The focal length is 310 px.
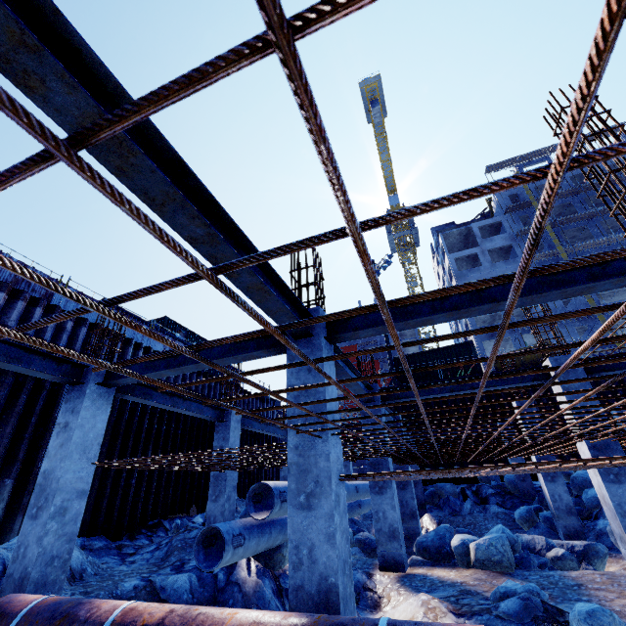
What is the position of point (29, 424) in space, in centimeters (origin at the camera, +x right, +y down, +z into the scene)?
(-826, 324, 913)

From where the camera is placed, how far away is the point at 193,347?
150 cm

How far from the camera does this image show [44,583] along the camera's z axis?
5000 millimetres

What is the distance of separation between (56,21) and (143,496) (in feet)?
47.5

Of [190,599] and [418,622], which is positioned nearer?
[418,622]

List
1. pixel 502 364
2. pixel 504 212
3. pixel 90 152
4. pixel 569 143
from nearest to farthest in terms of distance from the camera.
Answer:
pixel 569 143, pixel 90 152, pixel 502 364, pixel 504 212

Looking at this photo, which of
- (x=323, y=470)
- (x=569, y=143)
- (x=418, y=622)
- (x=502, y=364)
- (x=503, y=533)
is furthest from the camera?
(x=502, y=364)

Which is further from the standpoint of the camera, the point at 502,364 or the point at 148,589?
the point at 502,364

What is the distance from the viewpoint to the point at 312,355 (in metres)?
4.79

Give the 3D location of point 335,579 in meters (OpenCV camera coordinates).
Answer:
(0.24, 2.95, 3.46)

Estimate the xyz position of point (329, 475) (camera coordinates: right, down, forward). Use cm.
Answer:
(20, 206, 395)

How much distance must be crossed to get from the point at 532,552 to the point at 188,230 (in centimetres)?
1134

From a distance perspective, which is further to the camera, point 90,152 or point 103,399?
point 103,399

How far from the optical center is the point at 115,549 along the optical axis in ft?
31.8

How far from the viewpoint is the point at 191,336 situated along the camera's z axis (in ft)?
78.6

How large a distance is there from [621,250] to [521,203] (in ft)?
159

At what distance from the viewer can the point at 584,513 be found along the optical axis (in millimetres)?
12148

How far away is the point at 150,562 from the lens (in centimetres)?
852

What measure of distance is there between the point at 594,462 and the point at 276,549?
22.5 ft

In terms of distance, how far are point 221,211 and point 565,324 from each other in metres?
41.0

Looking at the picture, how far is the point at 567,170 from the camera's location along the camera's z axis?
717 millimetres

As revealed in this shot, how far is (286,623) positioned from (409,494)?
11.0 metres

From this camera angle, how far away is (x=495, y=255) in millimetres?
42125
